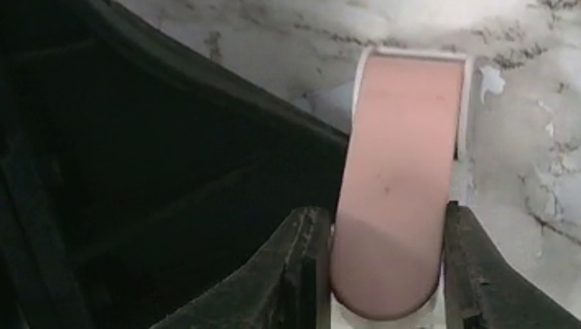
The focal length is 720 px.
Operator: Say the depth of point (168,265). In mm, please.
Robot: 158 mm
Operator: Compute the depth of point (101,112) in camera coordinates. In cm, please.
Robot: 14.0 cm
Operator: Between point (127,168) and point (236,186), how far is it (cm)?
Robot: 2.4 cm
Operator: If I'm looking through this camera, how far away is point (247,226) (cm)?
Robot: 16.4 cm
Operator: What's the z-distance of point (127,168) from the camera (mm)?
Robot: 146 mm
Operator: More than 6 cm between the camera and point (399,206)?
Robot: yes
